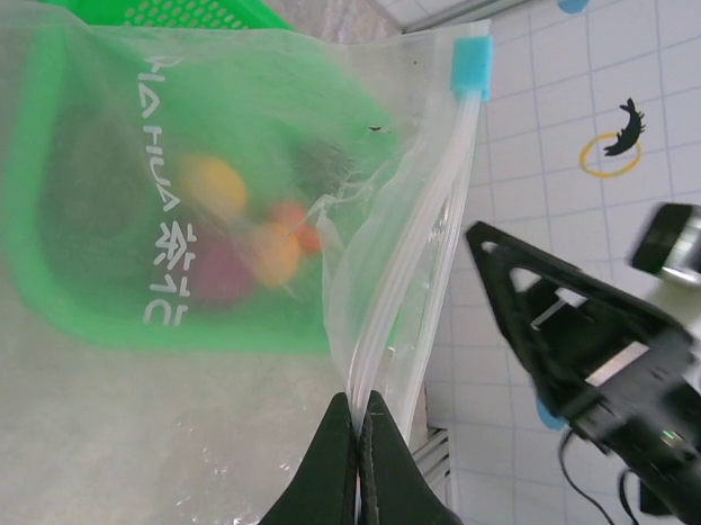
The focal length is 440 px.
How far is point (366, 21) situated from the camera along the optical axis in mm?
669

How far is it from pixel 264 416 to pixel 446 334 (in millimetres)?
441

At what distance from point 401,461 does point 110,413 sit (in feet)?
1.06

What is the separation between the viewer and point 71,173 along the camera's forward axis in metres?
0.31

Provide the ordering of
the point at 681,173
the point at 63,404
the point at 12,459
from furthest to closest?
1. the point at 681,173
2. the point at 63,404
3. the point at 12,459

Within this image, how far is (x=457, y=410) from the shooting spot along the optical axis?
0.78 meters

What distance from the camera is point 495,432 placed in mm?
746

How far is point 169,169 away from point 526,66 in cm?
62.5

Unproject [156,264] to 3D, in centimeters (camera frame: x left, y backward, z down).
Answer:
(14.9, -33.9, 0.2)

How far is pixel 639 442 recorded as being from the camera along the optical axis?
21.5 cm

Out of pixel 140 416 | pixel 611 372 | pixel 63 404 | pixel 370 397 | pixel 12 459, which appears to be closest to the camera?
pixel 370 397

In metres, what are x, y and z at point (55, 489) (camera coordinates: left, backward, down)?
(0.194, -0.287, 0.150)

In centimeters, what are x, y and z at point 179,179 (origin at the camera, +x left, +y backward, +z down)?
(14.0, -36.0, -6.8)

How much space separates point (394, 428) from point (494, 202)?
2.395 feet

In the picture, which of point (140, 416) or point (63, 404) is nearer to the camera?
point (63, 404)

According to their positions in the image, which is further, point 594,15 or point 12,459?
point 594,15

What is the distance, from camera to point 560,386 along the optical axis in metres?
0.20

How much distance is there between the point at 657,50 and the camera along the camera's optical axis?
62.4cm

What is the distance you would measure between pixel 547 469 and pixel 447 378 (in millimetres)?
210

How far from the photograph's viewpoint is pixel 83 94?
31.4 cm

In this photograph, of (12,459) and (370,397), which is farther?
(12,459)

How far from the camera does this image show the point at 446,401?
2.606ft

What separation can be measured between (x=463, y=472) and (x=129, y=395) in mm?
638
